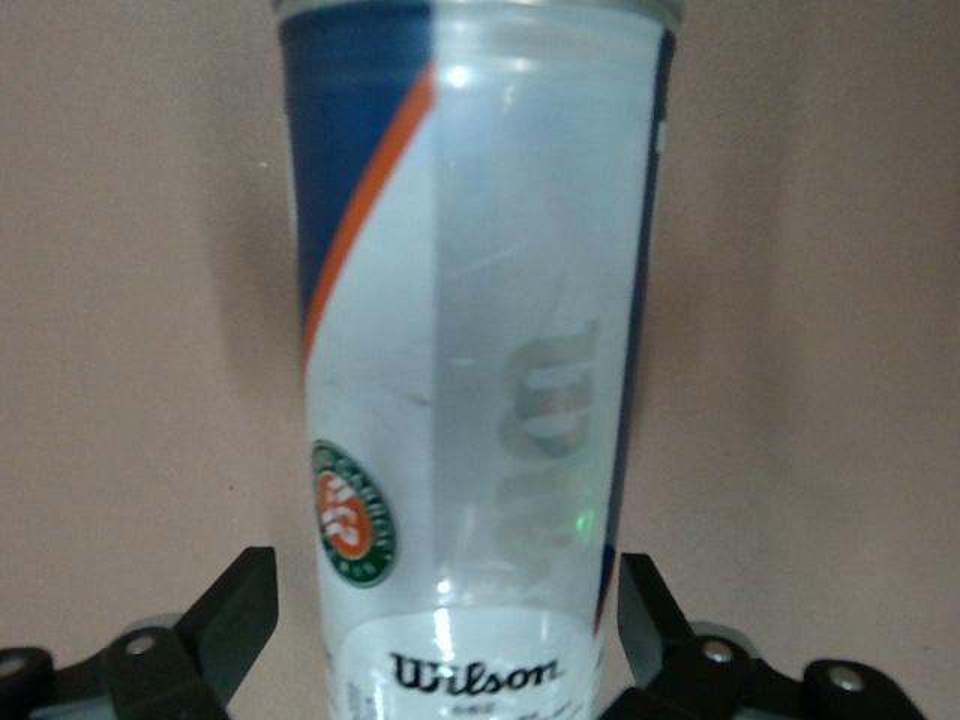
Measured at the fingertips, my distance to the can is 4.9 in.
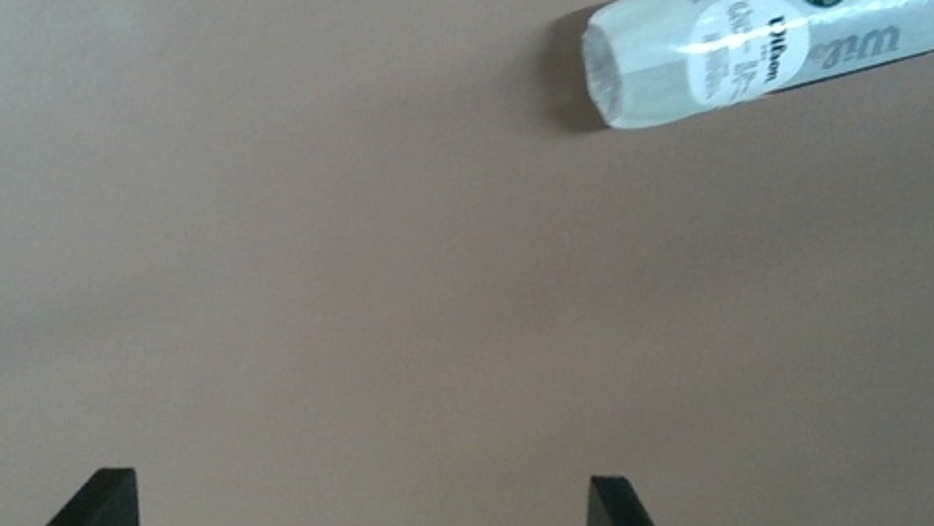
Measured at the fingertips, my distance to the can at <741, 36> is 13.7 in.
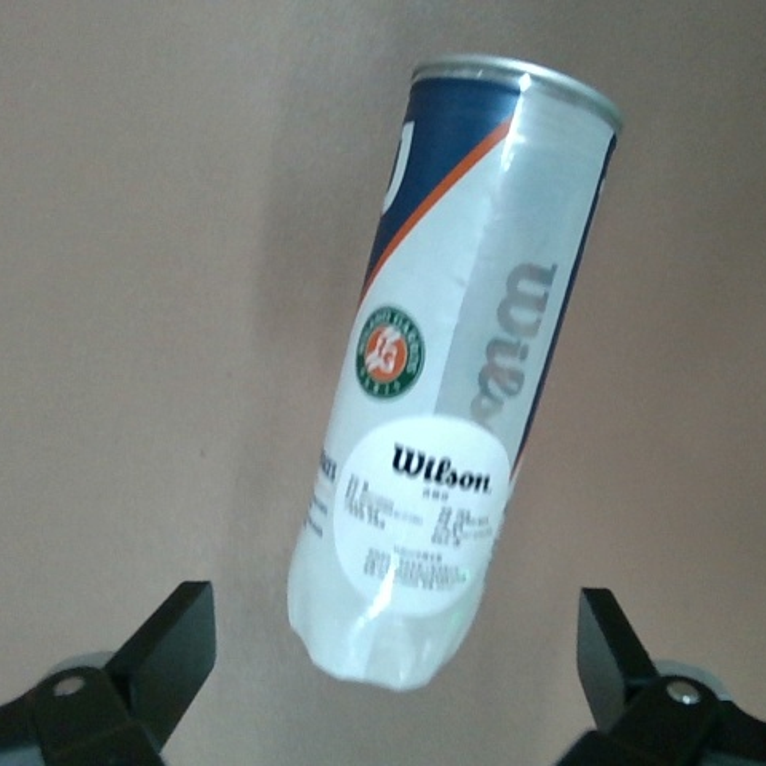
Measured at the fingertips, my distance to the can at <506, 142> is 5.5 in.
